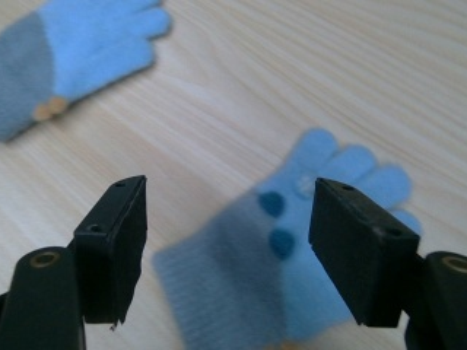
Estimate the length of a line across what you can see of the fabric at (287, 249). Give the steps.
Real size ≈ 7.5 cm
Edges: (243, 195), (345, 320)
Apparent size = √((345 − 243)² + (320 − 195)²) = 161 px
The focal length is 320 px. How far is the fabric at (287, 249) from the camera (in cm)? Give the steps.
Depth = focal length × real size / apparent size = 320 × 7.5 / 161 = 14.9 cm
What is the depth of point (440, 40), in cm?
18.7
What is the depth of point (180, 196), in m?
0.169
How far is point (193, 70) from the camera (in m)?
0.192
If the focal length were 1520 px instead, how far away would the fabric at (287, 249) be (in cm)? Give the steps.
Depth = focal length × real size / apparent size = 1520 × 7.5 / 161 = 70.8 cm
